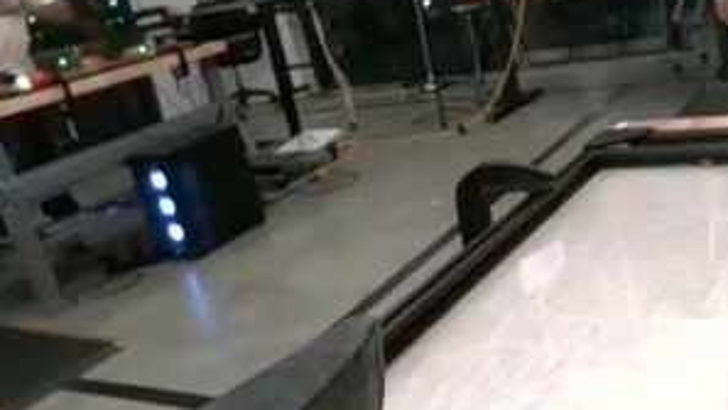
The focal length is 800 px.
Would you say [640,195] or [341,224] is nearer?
[640,195]

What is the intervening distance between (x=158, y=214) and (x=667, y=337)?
3.094 metres

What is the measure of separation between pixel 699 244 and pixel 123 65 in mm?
3019

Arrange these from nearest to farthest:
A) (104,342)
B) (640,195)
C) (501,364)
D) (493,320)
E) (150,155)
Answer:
(501,364) < (493,320) < (640,195) < (104,342) < (150,155)

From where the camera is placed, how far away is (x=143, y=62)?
3.318 m

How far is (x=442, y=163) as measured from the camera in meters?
3.931

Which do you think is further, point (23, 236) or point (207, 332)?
point (23, 236)

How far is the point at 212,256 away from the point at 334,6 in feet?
7.040

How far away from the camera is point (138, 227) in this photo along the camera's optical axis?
352.8 cm

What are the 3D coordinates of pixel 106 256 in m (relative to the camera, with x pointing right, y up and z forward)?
(-1.055, -0.218, 3.546)

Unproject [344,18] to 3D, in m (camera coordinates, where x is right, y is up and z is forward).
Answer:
(-0.098, 1.142, 4.980)

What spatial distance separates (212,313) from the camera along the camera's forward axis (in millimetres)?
2829

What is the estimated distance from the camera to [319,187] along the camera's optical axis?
158.61 inches

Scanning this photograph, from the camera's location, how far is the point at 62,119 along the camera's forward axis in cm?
327.7

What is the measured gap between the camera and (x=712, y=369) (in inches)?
16.52

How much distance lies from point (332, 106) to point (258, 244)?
194.7cm

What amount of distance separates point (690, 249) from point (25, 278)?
3.452m

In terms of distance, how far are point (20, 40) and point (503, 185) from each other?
298.4 cm

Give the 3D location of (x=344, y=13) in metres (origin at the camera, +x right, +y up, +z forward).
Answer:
(-0.098, 1.170, 4.970)

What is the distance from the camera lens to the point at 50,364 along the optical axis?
2.763 meters

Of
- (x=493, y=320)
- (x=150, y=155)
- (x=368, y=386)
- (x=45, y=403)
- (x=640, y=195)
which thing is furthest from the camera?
(x=150, y=155)

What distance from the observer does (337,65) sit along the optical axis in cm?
513.4

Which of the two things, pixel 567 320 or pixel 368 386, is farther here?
pixel 567 320
